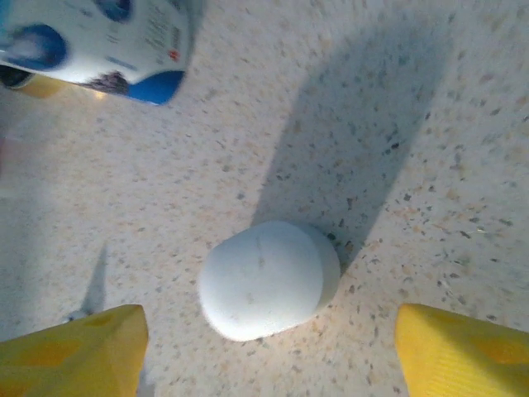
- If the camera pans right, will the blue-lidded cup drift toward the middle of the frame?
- no
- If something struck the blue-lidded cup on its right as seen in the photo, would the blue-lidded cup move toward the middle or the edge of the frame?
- the edge
